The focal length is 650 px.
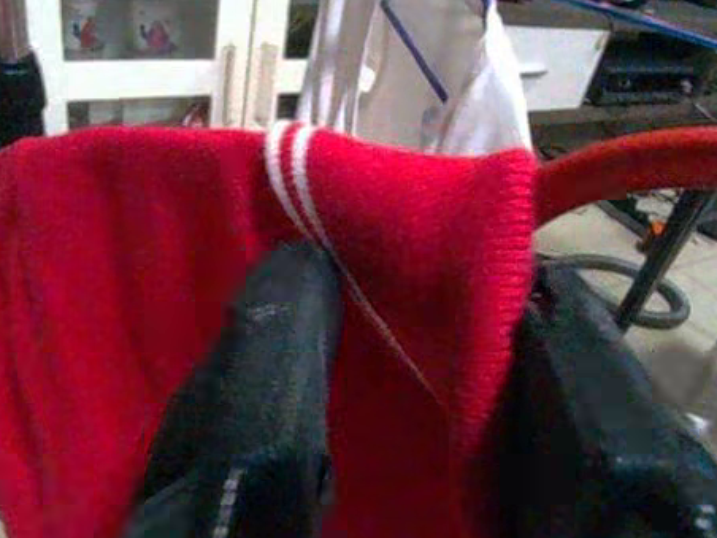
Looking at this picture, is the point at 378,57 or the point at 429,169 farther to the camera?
the point at 378,57

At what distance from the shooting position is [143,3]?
3.146 feet

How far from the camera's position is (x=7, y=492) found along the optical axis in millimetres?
156

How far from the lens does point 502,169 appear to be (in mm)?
72

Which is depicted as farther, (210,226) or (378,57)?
(378,57)

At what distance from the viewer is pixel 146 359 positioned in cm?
13.1

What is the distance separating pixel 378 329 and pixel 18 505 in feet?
0.372

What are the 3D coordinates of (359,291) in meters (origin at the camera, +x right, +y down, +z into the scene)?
(0.000, 0.003, 0.091)

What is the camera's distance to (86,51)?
3.114 feet

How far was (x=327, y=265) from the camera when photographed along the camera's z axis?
8.7cm

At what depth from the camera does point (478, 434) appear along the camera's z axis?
0.071 metres

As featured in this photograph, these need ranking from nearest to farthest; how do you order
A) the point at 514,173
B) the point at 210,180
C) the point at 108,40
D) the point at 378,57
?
the point at 514,173, the point at 210,180, the point at 378,57, the point at 108,40

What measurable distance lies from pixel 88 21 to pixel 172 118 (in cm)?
20.4

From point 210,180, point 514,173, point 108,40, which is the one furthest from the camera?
point 108,40

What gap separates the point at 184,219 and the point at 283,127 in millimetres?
28

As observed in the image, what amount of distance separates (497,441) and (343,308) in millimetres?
32

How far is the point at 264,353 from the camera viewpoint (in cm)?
6.6

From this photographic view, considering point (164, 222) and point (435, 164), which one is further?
point (164, 222)

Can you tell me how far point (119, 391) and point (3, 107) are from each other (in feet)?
1.001

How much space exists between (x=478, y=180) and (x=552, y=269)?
0.015 meters

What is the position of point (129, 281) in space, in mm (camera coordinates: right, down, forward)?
(-45, 2, 125)

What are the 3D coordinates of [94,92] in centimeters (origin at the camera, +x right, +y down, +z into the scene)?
(-40.0, -26.7, 94.7)

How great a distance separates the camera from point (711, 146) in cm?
6.4
